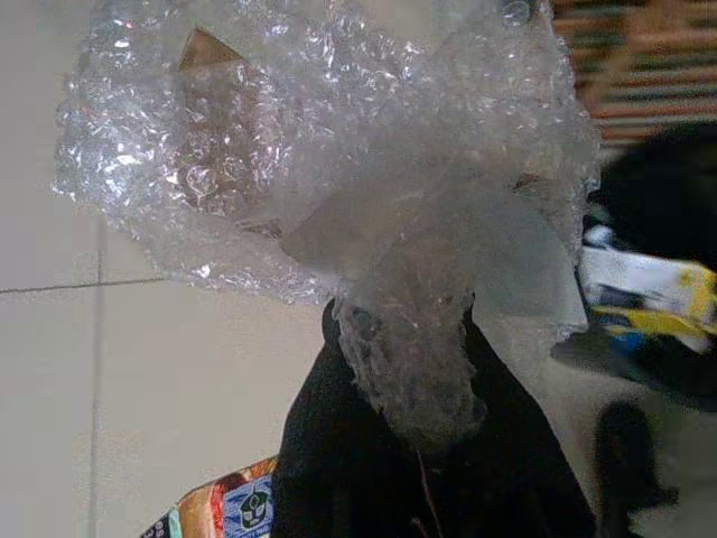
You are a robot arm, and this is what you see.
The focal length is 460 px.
(1) Roughly how far is the surface at column 408, row 294 from the surface at column 344, row 336 in the actual scene? Answer in a sentence.
Solution: Between the surface at column 408, row 294 and the surface at column 344, row 336, the distance is 0.011 meters.
(2) How far is the surface at column 409, row 242 from where the picture was taken? Answer in a sentence.
Solution: Measured from the camera, the surface at column 409, row 242 is 0.071 meters away.
(3) What's the distance from my viewpoint to the surface at column 342, row 342? Answer in a sentence.
Solution: The camera sees the surface at column 342, row 342 at a depth of 0.066 meters.
(4) How far away from the viewer does the surface at column 434, row 363 sit? Answer in a sentence.
Solution: Measured from the camera, the surface at column 434, row 363 is 0.062 meters away.
(5) What's the depth of the surface at column 408, row 294 in this frame? Answer in a sentence.
Solution: Seen from the camera, the surface at column 408, row 294 lies at a depth of 0.065 meters.
(6) How much extra depth does the surface at column 447, row 113 have over the surface at column 396, row 409? Answer in a sentence.
Solution: The front-to-back separation from the surface at column 396, row 409 back to the surface at column 447, row 113 is 0.047 meters.
